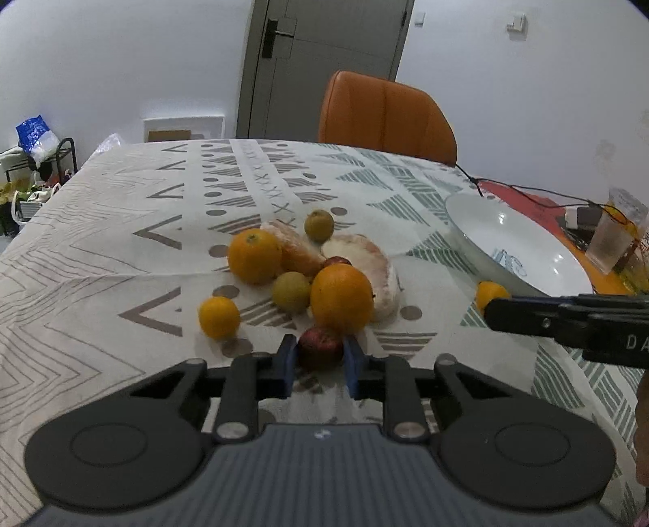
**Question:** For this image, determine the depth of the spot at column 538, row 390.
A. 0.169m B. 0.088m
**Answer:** A

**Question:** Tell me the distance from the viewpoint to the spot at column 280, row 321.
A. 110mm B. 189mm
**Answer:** B

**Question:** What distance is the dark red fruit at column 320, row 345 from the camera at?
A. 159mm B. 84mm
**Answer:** A

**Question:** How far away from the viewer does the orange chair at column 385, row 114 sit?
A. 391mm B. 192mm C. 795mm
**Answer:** C

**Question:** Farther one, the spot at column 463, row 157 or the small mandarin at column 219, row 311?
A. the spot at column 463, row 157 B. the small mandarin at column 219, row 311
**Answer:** A

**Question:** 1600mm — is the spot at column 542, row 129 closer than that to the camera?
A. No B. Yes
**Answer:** B

